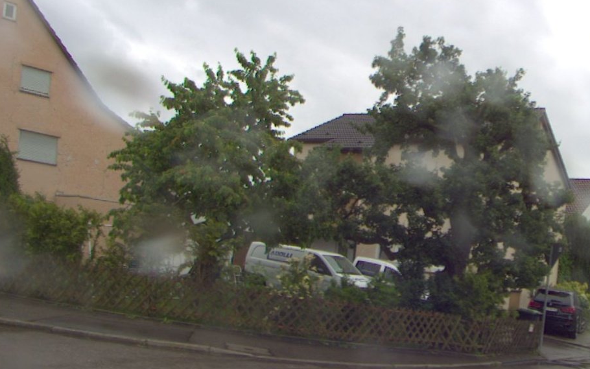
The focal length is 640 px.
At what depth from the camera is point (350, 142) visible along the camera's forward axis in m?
29.6

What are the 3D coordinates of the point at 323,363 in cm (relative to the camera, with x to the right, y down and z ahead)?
(48, 296, 1088)

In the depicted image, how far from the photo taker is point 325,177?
547 inches

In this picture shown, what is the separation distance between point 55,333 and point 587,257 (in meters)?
28.4

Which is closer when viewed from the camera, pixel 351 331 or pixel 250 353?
pixel 250 353

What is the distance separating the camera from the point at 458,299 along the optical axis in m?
14.2

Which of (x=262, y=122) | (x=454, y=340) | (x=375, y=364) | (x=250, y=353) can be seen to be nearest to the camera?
(x=250, y=353)

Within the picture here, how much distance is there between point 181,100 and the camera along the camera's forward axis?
59.0ft

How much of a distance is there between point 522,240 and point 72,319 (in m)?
10.9

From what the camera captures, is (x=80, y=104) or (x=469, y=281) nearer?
(x=469, y=281)

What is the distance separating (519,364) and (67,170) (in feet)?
73.3

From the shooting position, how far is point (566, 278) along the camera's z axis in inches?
1235

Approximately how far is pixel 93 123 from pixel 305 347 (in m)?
21.3

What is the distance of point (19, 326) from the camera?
10.7 metres

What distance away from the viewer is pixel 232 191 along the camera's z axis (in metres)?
14.7

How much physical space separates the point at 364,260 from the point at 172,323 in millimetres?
14194

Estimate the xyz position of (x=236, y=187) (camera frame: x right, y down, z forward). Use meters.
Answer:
(-1.24, 0.10, 14.99)

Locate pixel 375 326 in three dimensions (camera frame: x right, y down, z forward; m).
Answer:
(1.67, 2.82, 13.03)

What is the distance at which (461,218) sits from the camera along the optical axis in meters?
14.2

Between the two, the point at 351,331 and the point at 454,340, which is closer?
the point at 351,331

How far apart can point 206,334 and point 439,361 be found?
4.66 m

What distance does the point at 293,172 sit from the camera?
16298 mm

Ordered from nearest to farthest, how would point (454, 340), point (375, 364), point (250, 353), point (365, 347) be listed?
point (250, 353)
point (375, 364)
point (365, 347)
point (454, 340)
